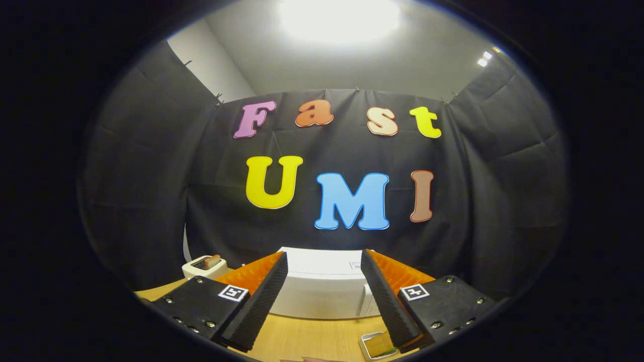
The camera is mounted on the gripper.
From this vantage point, how far off is the white toaster, in mm? No need to be exact. Answer: about 421 mm
Could you estimate how far pixel <430, 217> is from the camera, in mm? No need to be exact. Answer: about 710 mm
